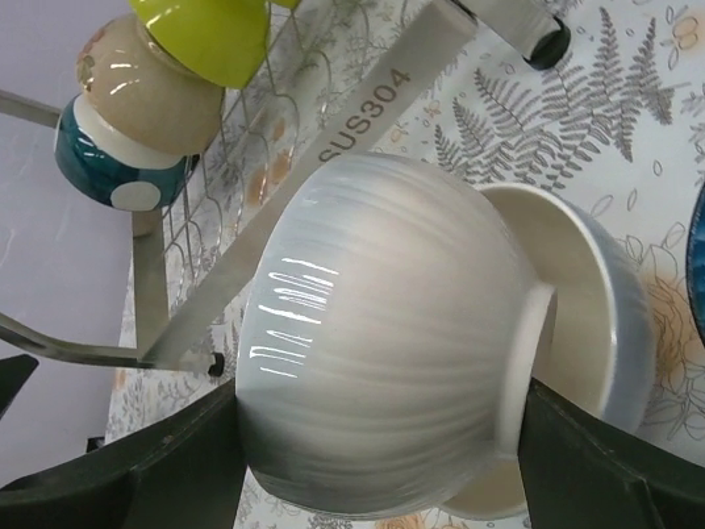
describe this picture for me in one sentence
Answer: a gripper is holding a glossy pale bowl on its side above another bowl on a leafy patterned cloth, with a metal rack holding more bowls nearby.
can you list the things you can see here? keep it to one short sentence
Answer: several bowls, a metal wire rack, a patterned tablecloth and black gripper fingers.
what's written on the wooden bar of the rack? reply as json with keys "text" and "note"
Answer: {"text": "SUS304", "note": "the bar is metal, not wooden"}
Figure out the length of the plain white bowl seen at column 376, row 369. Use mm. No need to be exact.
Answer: 99
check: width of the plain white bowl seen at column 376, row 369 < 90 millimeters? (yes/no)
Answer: yes
